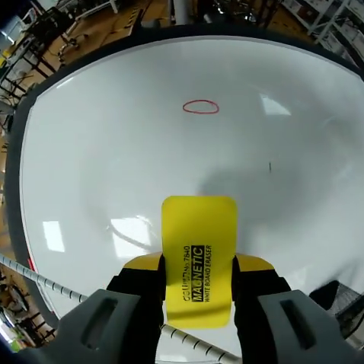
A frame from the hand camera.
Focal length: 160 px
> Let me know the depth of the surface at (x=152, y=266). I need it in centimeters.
7.9 cm
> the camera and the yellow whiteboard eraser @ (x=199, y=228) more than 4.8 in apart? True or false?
false
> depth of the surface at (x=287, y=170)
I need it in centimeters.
16.1 cm
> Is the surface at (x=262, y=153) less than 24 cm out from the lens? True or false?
true
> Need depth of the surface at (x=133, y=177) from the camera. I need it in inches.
7.0 in
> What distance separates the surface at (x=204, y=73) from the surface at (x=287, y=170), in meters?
0.166 m
